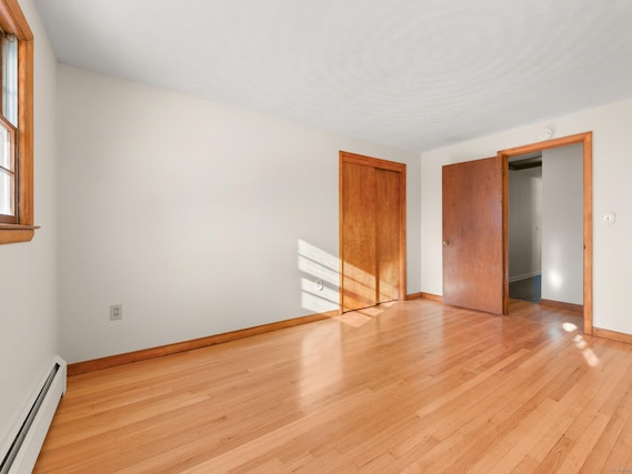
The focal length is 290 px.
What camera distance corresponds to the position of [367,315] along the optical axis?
12.3 ft

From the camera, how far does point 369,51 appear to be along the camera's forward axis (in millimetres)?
2049

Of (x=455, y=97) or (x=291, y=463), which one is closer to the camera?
(x=291, y=463)

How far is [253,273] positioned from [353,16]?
2.29 m

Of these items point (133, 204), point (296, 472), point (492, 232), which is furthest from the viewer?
point (492, 232)

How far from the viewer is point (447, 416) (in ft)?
5.48

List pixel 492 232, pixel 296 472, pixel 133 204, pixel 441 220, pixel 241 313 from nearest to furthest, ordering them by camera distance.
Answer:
pixel 296 472 < pixel 133 204 < pixel 241 313 < pixel 492 232 < pixel 441 220

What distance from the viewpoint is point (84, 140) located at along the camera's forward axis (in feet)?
7.28

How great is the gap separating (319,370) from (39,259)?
192cm

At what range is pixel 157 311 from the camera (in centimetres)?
250

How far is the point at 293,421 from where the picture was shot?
1646 mm

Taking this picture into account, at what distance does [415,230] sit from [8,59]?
15.0ft

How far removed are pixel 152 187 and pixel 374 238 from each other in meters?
2.84

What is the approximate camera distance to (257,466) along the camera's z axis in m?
1.32

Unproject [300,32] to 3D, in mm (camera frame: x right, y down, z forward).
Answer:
(-98, -1295, 1868)

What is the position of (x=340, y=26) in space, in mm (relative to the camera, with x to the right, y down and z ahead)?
(151, -1296, 1811)

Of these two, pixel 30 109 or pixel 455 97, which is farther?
pixel 455 97

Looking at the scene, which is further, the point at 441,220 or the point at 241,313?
the point at 441,220

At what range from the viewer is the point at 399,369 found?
2.27 meters

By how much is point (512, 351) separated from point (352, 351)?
1404mm

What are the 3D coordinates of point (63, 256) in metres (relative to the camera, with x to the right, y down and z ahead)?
(-1.84, 0.15, 2.15)

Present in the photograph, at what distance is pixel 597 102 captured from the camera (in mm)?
2889

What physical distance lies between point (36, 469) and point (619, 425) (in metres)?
2.89
